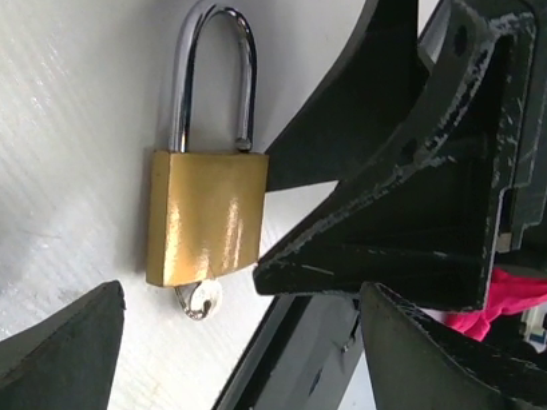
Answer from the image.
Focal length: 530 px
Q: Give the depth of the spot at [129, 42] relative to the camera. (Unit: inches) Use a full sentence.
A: In this image, the depth of the spot at [129, 42] is roughly 6.8 inches.
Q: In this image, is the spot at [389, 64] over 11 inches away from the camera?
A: no
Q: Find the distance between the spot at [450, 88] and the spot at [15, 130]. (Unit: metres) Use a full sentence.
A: The segment joining the spot at [450, 88] and the spot at [15, 130] has a length of 0.118 metres.
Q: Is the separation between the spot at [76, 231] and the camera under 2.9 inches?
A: no
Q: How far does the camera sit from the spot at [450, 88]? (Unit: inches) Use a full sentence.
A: The camera sees the spot at [450, 88] at a depth of 5.5 inches.
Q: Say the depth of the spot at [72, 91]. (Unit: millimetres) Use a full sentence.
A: The spot at [72, 91] lies at roughly 157 millimetres from the camera.
